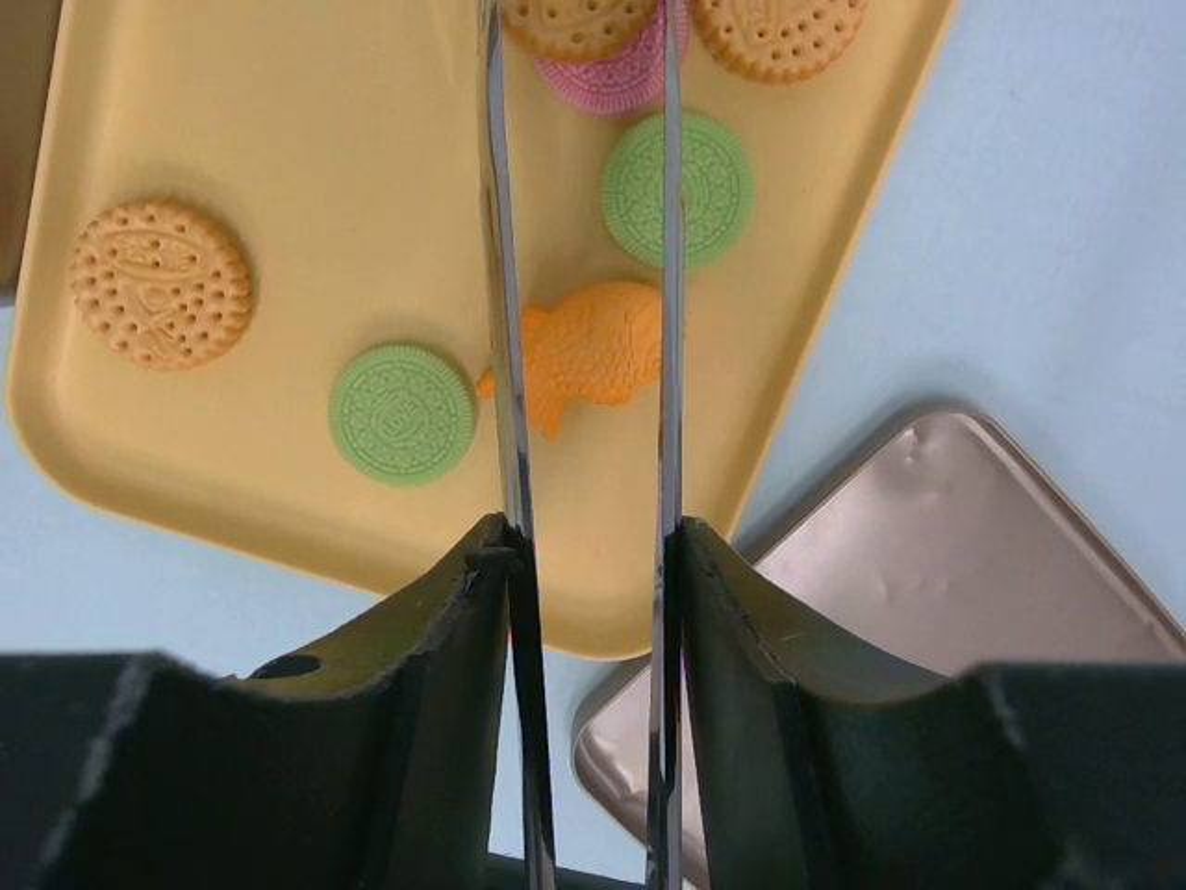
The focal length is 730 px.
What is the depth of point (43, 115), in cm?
19.2
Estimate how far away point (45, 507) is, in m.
0.234
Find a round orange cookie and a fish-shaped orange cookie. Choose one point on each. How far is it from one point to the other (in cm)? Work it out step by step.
Round orange cookie: pixel (158, 277), depth ≈ 20.4 cm
Fish-shaped orange cookie: pixel (595, 347), depth ≈ 20.7 cm
Difference in the image plane ≈ 12.6 cm
Depth difference = 20.7 - 20.4 = 0.3 cm
Straight-line distance = √(difference in the image plane² + depth difference²) = √(12.6² + 0.3²) = 12.6 cm
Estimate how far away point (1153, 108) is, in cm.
21.3
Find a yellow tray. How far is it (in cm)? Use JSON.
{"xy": [310, 121], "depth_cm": 20.5}
